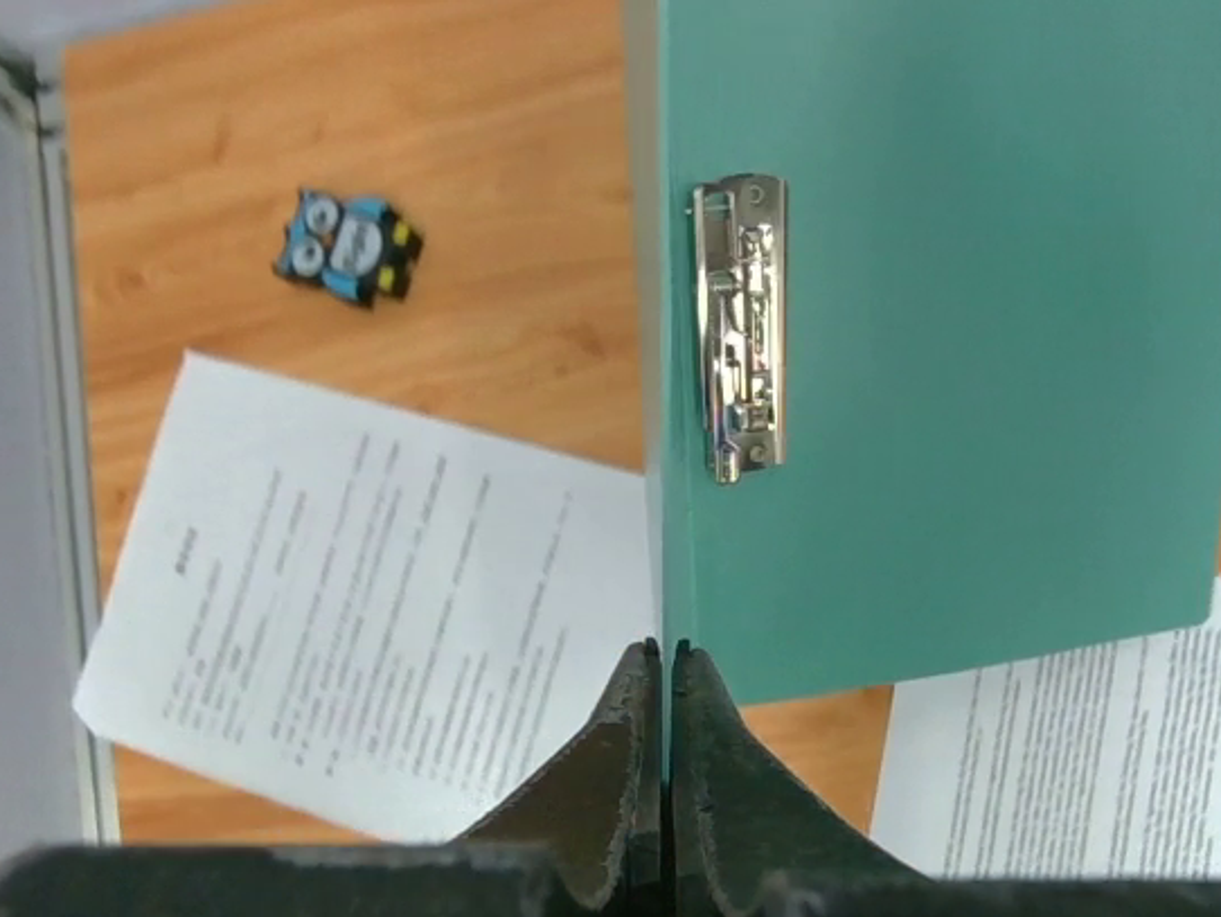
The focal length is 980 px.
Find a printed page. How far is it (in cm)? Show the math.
Position in the image: (377, 609)
Endpoints: (315, 813), (440, 423)
Apparent span = √((440 − 315)² + (813 − 423)²) = 410 px
Actual span ≈ 20.9 cm
Depth = focal length × actual span / apparent span = 980 × 20.9 / 410 = 50.0 cm
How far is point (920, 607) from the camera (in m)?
0.38
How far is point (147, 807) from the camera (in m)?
0.51
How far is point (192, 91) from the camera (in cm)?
54.8
